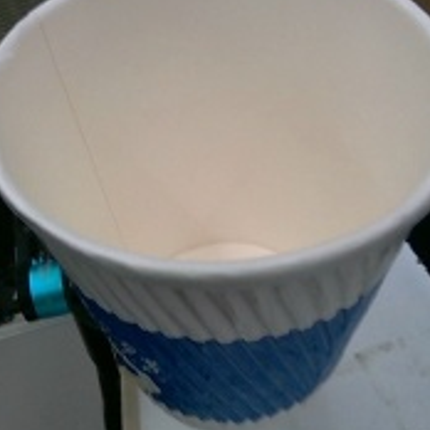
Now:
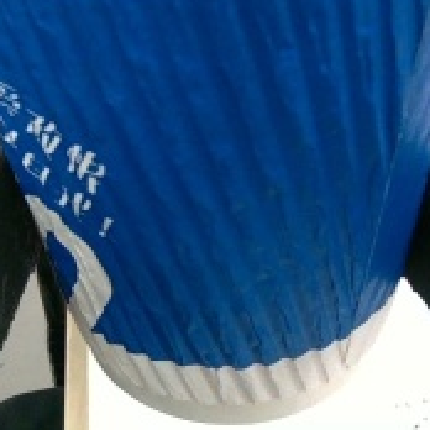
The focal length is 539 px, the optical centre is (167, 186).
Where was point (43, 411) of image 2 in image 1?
out of view
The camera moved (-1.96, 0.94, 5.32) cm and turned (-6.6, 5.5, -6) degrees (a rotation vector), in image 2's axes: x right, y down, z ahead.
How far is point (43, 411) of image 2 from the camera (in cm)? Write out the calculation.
In image 1: out of view, so can't triangulate
Depth ≈ 37.7 cm
